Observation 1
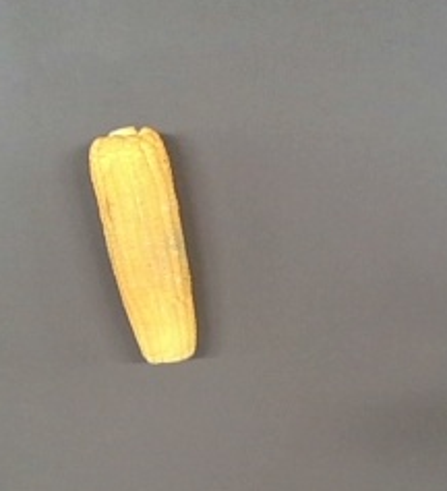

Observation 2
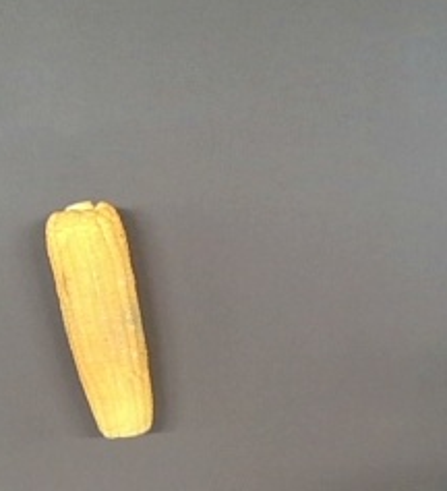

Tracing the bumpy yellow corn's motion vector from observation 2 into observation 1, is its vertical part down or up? up
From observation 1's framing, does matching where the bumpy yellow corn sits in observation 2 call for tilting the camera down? no
